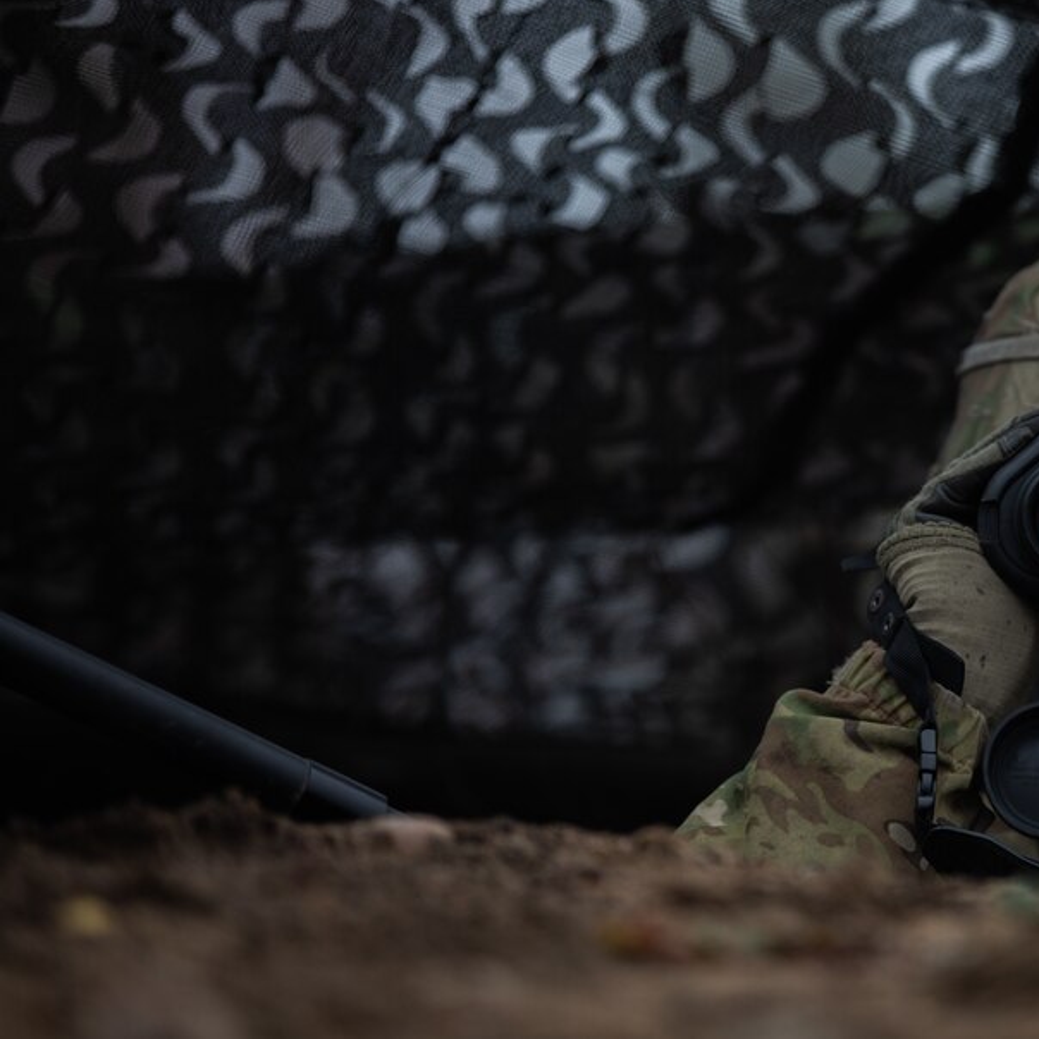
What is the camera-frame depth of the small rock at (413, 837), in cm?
316.3
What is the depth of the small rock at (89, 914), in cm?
282.9
